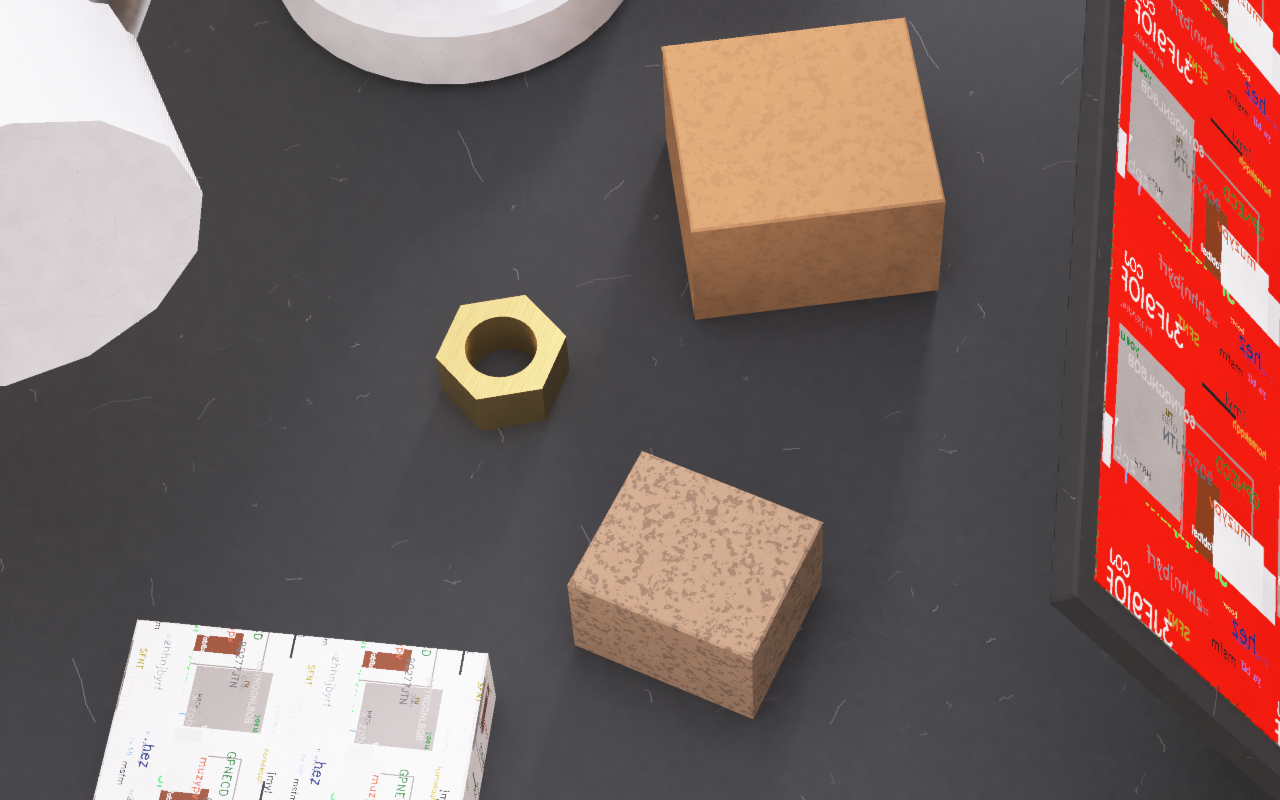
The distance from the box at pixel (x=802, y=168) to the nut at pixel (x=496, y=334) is 12 centimetres.
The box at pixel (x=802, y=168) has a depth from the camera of 99 centimetres.
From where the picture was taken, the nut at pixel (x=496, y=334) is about 101 centimetres away.
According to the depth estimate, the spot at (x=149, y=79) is 80 centimetres from the camera.
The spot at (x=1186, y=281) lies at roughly 85 centimetres from the camera.
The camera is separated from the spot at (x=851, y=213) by 98 centimetres.
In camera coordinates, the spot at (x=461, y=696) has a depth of 91 centimetres.
